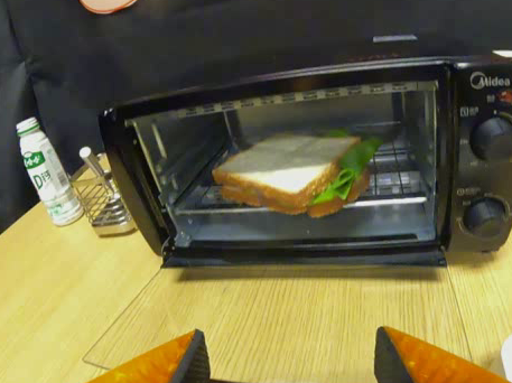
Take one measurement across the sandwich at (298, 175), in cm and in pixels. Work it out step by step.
True size ≈ 12.8 cm
Endpoints: (214, 179), (369, 172)
Size in the image = √((369 − 214)² + (179 − 172)²) = 155 px
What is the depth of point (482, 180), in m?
0.236
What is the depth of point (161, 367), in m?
0.107
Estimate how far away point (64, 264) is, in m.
0.393
